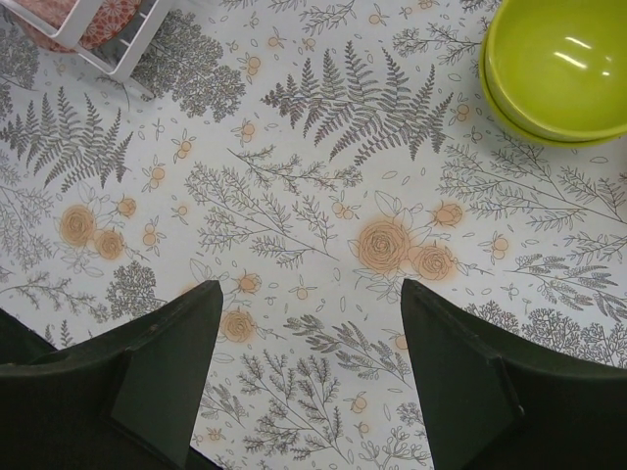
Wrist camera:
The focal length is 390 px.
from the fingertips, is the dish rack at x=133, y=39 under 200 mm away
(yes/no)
No
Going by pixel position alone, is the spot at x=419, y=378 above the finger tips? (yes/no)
No
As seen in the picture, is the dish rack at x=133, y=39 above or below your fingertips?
Above
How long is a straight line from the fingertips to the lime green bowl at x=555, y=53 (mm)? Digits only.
245
